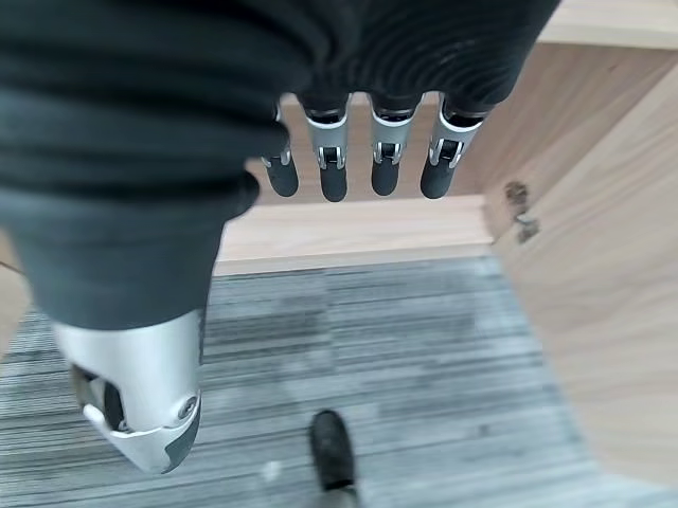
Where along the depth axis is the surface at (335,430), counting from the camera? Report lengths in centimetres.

Around 55.8 centimetres

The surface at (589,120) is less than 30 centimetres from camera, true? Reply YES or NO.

NO

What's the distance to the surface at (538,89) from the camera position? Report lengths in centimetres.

Around 49.7 centimetres

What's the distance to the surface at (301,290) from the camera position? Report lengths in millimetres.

Around 668 millimetres

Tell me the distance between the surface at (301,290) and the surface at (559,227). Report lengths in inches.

Around 17.6 inches

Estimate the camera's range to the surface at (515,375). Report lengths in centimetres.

Around 64.0 centimetres

